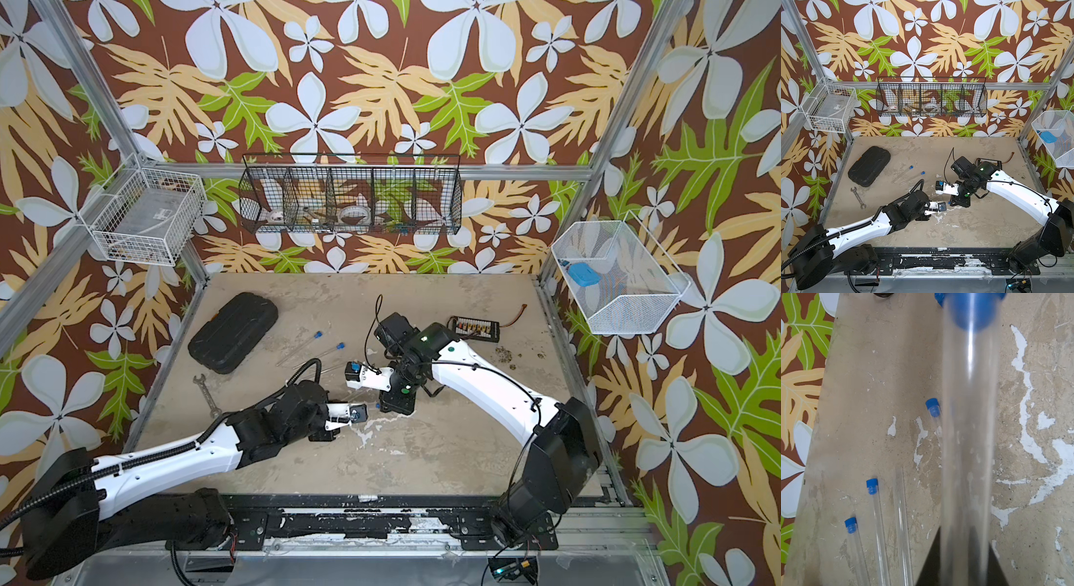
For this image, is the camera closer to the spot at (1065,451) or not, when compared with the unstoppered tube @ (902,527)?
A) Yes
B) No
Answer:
A
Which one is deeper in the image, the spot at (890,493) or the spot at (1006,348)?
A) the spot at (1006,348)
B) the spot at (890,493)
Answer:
B
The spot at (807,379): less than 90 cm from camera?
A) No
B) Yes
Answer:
B
